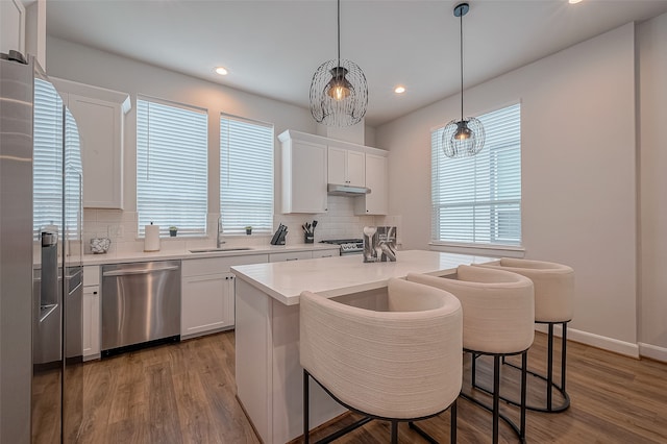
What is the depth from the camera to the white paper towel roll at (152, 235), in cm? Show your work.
Edge pixels: (152, 222), (152, 252)
Physical size across the view ≈ 33.1 cm
Size in the image = 252 − 222 = 30 px
Focal length ≈ 280 px
Depth = focal length × physical size ÷ size in the image = 280 × 33.1 ÷ 30 = 308.9 cm
